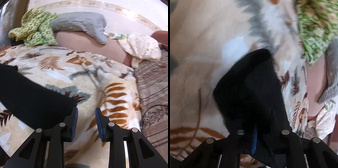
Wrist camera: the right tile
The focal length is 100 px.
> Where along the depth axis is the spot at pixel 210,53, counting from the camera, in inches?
3.9 in
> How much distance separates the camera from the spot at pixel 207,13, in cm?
8.5 cm
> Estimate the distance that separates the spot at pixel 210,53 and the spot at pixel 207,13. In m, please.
0.048 m
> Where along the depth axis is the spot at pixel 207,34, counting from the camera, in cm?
9.2 cm
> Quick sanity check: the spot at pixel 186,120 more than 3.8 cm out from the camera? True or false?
True
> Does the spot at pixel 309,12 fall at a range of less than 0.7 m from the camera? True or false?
True
